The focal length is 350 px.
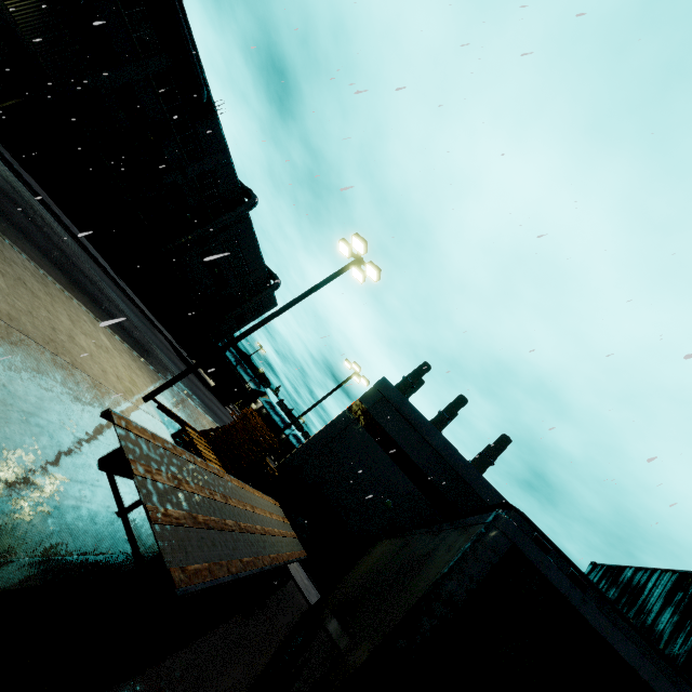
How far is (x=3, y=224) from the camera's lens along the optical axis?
39.2 feet

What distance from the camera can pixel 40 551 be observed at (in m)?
3.85

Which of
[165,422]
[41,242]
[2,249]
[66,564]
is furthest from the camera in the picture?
[41,242]

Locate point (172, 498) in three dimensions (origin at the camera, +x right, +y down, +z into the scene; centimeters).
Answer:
(-209, 184, 417)

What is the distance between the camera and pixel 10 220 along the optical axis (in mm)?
13086

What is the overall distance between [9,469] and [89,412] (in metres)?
3.40

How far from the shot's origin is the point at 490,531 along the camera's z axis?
261 cm

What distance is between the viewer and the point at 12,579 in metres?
3.31

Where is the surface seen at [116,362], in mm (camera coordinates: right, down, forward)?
(-7901, 576, 11898)

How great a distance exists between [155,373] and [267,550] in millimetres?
12938

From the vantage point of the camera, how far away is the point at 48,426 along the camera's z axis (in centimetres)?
563

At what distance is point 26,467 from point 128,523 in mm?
2025

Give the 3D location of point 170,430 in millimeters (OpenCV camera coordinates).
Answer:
(-6252, 3020, 12312)

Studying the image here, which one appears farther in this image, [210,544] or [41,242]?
[41,242]

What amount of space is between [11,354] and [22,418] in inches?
68.0

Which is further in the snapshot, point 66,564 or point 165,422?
point 165,422

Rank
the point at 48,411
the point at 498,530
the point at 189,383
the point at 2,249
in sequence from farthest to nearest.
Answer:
1. the point at 189,383
2. the point at 2,249
3. the point at 48,411
4. the point at 498,530

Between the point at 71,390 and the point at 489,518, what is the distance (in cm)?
832

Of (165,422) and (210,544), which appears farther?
(165,422)

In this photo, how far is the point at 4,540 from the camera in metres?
3.55

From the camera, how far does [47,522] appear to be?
4223mm

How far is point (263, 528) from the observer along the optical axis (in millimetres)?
7875

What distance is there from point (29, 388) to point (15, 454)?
1.87m
